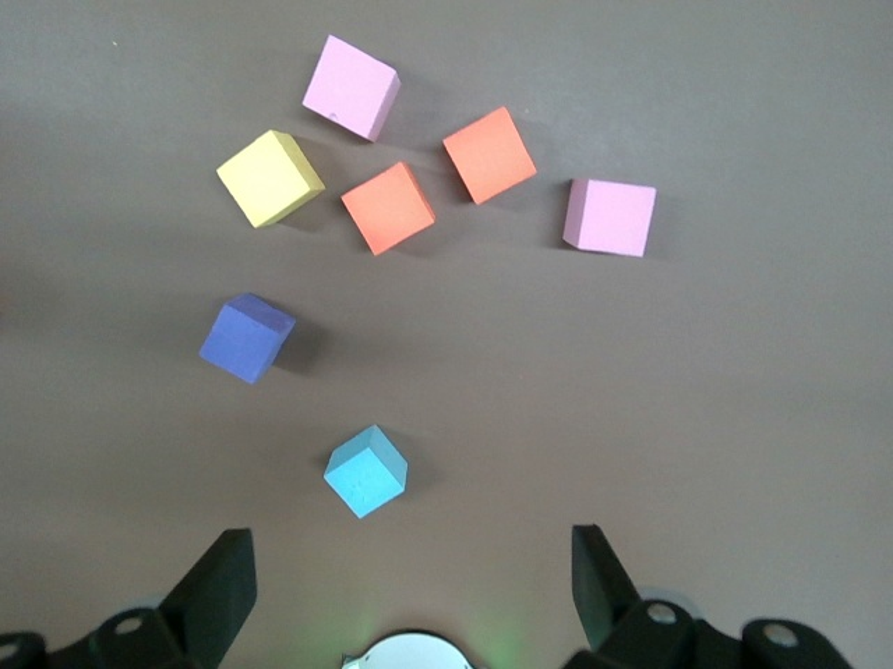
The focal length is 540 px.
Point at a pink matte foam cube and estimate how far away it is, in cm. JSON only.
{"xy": [609, 215], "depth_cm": 47.1}
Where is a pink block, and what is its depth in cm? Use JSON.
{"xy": [352, 91], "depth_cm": 44.7}
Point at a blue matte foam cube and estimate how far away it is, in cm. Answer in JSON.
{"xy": [249, 331], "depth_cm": 50.4}
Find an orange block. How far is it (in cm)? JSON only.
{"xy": [489, 152], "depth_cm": 46.4}
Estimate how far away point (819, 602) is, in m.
0.657
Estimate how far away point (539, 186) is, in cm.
52.6
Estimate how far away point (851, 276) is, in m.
0.546
